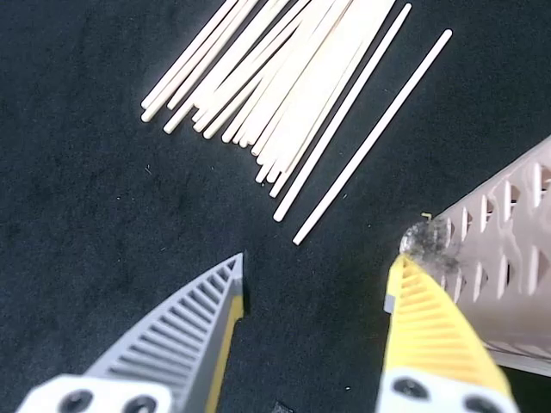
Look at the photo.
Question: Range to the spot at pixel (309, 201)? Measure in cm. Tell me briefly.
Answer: 24.8cm.

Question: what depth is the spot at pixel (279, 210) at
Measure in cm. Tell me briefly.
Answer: About 24.5cm.

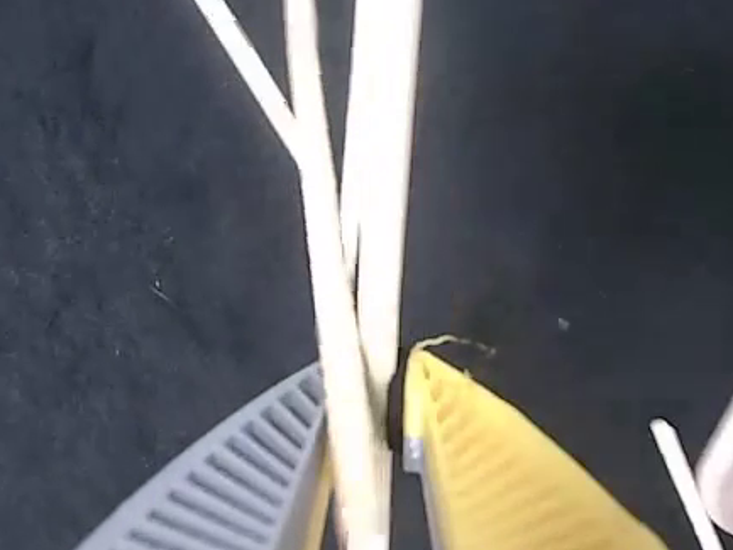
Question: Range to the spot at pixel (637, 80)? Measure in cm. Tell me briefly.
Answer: 21.5cm.

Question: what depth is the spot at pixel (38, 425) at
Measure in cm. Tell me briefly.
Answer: About 26.0cm.

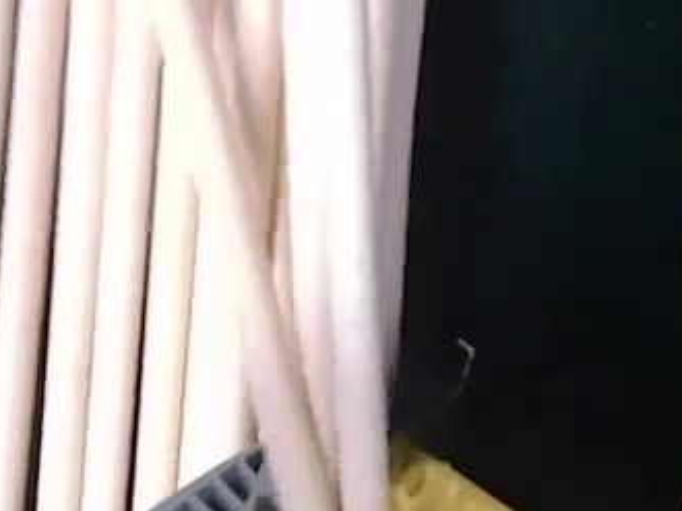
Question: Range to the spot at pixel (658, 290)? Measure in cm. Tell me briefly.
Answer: 12.4cm.

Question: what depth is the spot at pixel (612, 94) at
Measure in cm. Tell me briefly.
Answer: About 11.8cm.

